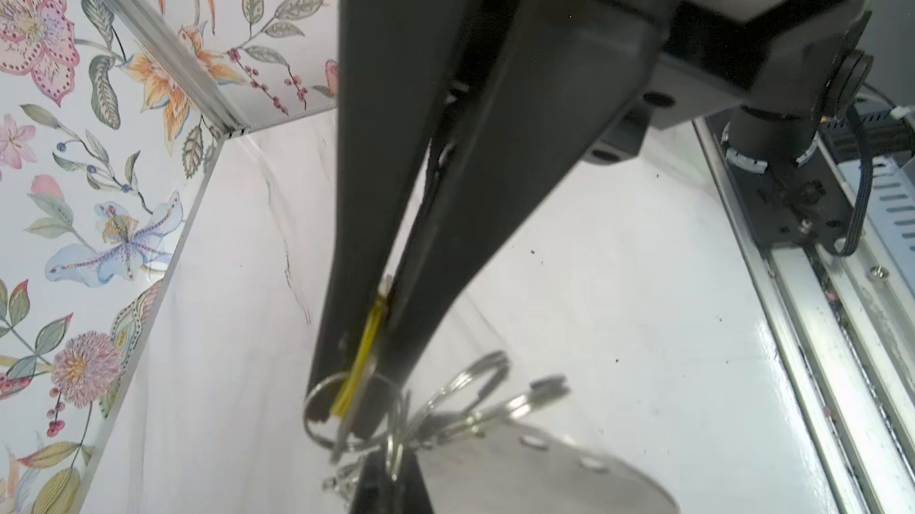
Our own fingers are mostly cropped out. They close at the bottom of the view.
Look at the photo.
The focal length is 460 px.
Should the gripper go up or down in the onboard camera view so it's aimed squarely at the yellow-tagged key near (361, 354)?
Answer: Up.
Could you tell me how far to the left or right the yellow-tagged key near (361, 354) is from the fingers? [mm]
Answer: 4 mm to the left.
